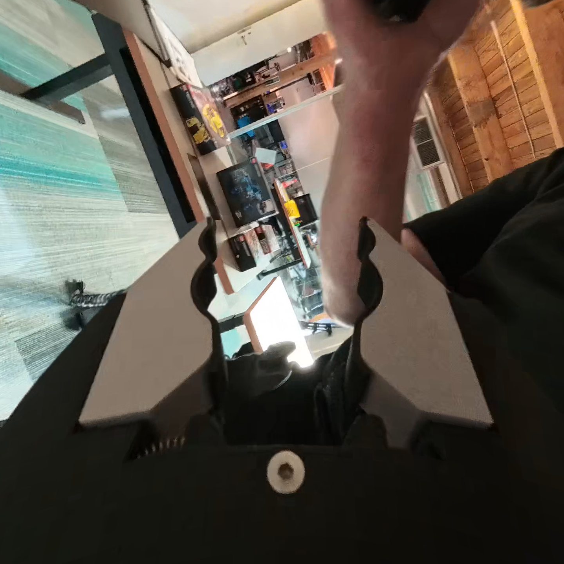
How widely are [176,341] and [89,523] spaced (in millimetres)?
35

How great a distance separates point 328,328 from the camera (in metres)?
4.816

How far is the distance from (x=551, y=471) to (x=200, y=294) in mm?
85

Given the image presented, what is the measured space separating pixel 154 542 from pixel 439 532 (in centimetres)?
3.8

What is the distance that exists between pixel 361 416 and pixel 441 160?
4654 mm

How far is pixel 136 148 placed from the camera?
2.155 meters

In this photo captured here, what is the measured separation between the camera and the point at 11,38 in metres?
1.395

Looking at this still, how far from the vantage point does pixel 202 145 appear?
122.7 centimetres

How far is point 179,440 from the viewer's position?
0.237ft

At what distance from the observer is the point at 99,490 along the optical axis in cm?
5.1

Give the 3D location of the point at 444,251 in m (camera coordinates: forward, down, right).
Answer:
(0.364, -0.040, 0.191)

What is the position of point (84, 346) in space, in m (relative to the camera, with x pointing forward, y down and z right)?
(0.077, 0.014, -0.046)

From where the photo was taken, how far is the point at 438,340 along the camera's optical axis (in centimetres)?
7.6

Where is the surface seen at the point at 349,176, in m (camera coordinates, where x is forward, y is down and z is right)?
(0.236, -0.084, 0.053)

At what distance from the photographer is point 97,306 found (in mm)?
1290

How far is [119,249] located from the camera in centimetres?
169.9
